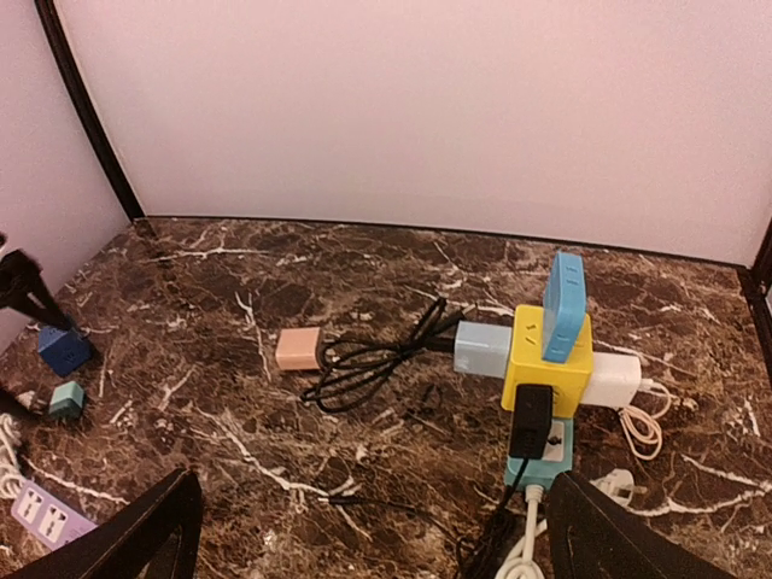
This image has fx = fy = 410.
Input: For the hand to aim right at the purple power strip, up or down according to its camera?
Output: Down.
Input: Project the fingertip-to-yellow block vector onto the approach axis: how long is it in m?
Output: 0.152m.
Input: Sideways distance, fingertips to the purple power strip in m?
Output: Left: 0.325m.
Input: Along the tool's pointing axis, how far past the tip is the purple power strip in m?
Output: 0.088m.
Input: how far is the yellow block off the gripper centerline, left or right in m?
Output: Right: 0.101m.
